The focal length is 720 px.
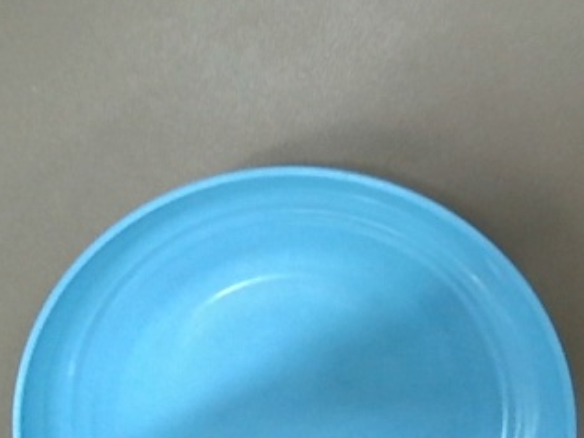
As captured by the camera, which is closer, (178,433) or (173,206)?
(173,206)

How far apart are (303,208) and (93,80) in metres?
0.085

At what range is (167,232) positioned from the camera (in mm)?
249

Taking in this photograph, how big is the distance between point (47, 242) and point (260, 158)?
83 millimetres

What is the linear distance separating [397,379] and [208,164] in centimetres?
10.3

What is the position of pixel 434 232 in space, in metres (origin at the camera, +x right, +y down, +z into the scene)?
(0.048, 0.005, 0.237)

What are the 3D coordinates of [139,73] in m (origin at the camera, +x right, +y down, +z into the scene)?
(-0.051, -0.049, 0.256)

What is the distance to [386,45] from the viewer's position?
249 millimetres

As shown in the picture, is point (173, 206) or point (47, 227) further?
point (47, 227)

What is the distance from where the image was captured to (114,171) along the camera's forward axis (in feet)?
0.857

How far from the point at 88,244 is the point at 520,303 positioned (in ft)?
0.505

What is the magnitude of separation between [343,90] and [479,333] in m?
0.098

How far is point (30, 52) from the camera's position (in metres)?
0.258

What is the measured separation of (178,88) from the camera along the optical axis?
25.6 centimetres

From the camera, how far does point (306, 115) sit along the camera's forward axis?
25.4 cm

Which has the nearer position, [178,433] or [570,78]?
[570,78]

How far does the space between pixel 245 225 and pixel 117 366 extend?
0.071m

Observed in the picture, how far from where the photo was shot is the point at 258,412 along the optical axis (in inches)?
10.38

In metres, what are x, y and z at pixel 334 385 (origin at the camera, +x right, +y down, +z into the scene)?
(0.016, 0.061, 0.261)

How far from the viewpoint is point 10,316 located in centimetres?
27.1

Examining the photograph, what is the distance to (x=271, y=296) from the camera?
10.15 inches
